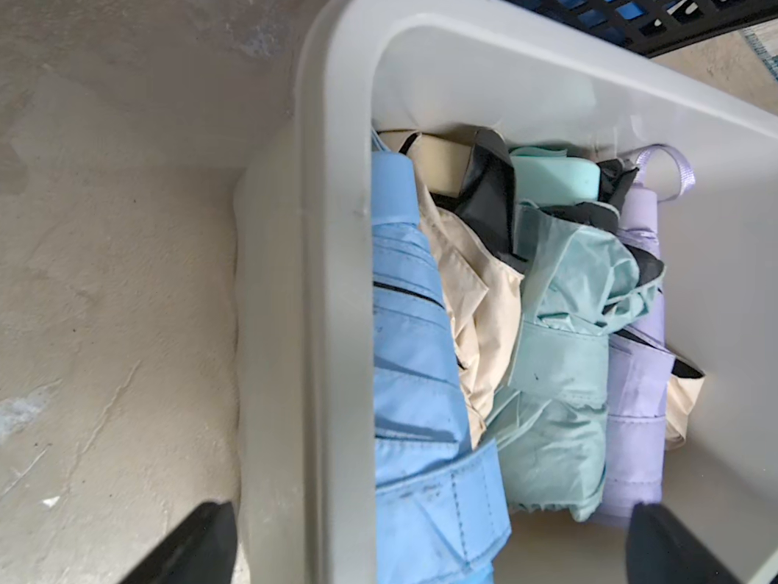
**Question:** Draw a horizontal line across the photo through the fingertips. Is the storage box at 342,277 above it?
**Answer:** Yes.

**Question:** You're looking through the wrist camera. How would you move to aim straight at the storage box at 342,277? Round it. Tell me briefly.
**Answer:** Shift it 2 centimetres to the left and 4 centimetres up.

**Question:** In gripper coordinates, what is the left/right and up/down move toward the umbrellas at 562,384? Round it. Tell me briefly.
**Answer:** It's 6 centimetres to the right and 6 centimetres down.

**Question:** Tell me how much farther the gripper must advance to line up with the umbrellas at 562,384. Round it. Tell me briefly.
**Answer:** Still 11 centimetres.

